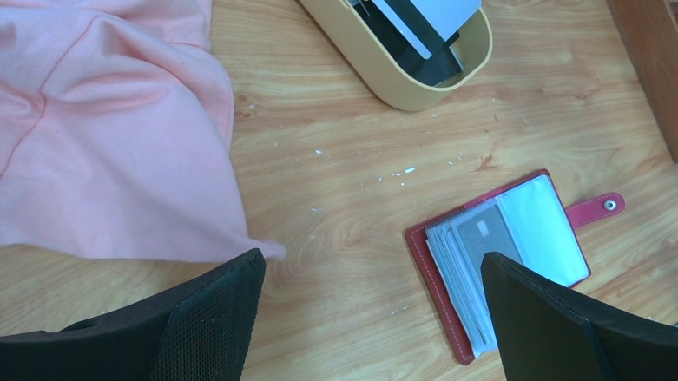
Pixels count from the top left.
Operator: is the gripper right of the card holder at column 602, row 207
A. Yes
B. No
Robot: B
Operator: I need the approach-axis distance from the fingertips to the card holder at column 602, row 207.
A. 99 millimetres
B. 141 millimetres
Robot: B
